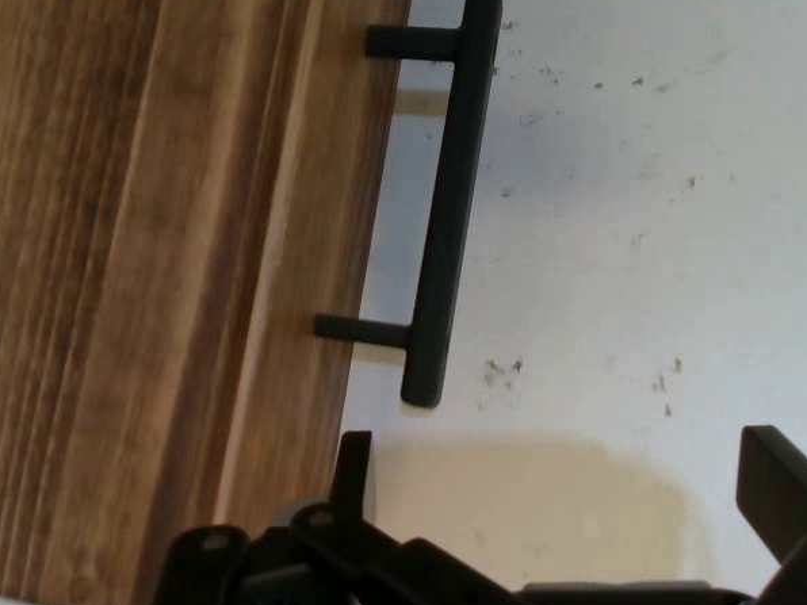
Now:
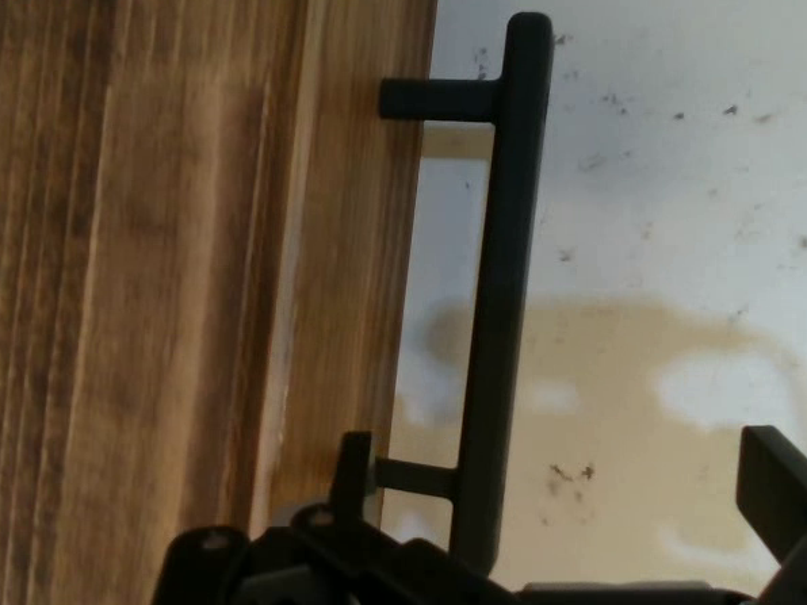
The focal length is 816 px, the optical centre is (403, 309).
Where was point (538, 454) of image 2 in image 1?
[478, 350]
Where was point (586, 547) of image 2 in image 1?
[514, 425]
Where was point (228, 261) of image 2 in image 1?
[249, 117]
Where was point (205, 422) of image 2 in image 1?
[223, 235]
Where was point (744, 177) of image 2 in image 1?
[647, 133]
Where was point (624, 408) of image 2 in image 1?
[549, 312]
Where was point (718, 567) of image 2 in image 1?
[620, 438]
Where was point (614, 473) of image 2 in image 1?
[538, 364]
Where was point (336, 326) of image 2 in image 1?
[323, 203]
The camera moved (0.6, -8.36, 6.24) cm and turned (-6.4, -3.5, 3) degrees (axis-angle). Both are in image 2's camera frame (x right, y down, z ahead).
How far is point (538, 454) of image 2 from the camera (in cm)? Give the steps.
In image 1: (478, 350)
Lens distortion: small
Corrected for the turn = (478, 350) rotated by (6.4, 3.5, -3) degrees = (528, 253)
Disparity in y = 253 - 454 = -201 px
Pixels from centre = 253 - 309 = -56 px
Depth = (focal length * move down - pixels from centre * move ahead) / disparity = (816 * (-8.36) - (-56) * 6.24) / (-201) = (-6821.76 - (-349.44)) / (-201) = -6472.32 / (-201) = 32.2 cm
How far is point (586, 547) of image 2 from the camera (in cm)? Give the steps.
In image 1: (514, 425)
Lens distortion: small
Corrected for the turn = (514, 425) rotated by (6.4, 3.5, -3) degrees = (568, 327)
Disparity in y = 327 - 547 = -220 px
Pixels from centre = 327 - 309 = 18 px
Depth = (focal length * move down - pixels from centre * move ahead) / disparity = (816 * (-8.36) - 18 * 6.24) / (-220) = (-6821.76 - 112.32) / (-220) = -6934.08 / (-220) = 31.5 cm
